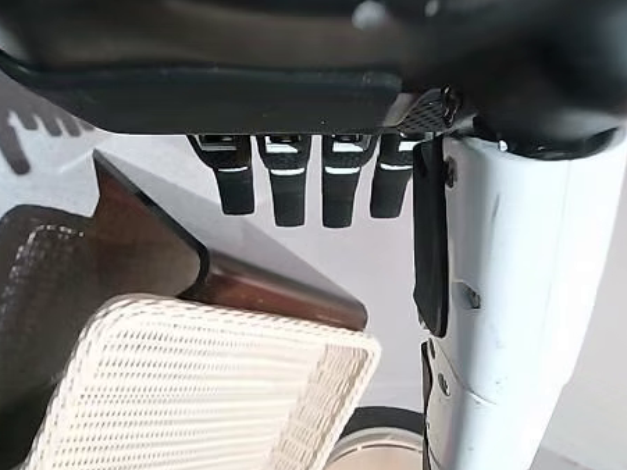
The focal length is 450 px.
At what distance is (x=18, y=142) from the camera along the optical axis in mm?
493

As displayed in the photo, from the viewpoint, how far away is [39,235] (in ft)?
1.706

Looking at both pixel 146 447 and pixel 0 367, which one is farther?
pixel 0 367

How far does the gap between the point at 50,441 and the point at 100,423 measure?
33mm

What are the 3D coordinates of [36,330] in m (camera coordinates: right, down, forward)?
(-0.327, 0.114, 0.534)

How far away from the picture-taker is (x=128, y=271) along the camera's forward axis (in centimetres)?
59.8

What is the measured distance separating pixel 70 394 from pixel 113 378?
2.8 centimetres

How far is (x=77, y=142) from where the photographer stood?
1.753ft

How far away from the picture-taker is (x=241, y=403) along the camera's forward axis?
1.399 feet

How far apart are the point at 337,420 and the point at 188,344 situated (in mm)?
201

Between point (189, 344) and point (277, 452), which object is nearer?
point (189, 344)

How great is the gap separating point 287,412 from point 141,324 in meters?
0.239

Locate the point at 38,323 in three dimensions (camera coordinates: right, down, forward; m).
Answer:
(-0.325, 0.105, 0.532)

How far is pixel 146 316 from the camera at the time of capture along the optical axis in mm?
295

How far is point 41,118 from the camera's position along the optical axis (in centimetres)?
50.5

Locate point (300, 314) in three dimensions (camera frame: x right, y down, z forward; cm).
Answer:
(-1.2, 7.9, 43.7)

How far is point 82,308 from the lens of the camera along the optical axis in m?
0.566

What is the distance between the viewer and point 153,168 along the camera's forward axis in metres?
0.607

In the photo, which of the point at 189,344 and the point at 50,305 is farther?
the point at 50,305

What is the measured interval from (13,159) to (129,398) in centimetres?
31.6

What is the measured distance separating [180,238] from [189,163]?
0.303 m
